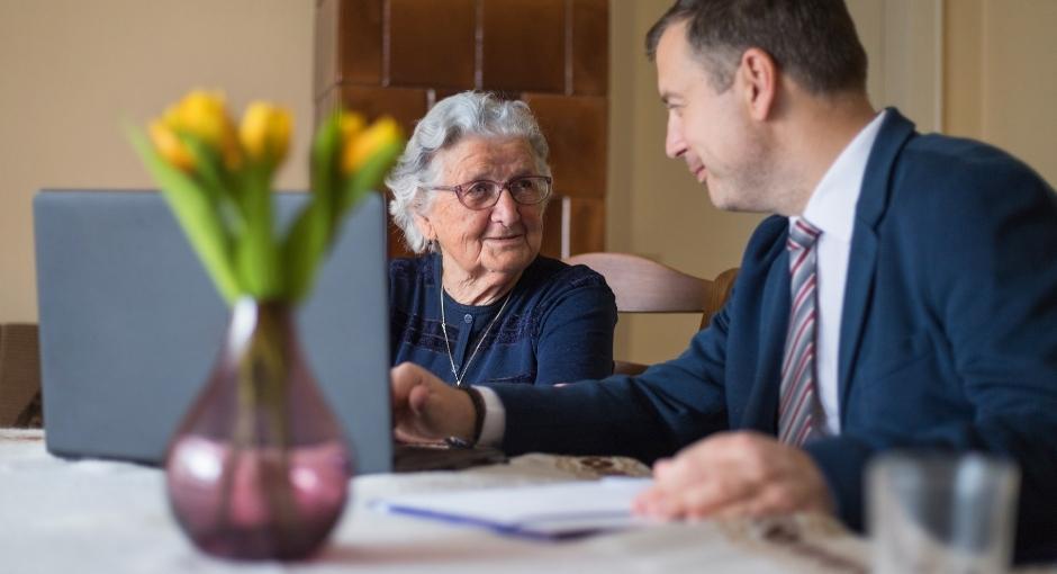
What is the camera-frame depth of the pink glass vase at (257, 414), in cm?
79.1
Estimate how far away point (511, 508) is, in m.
0.960
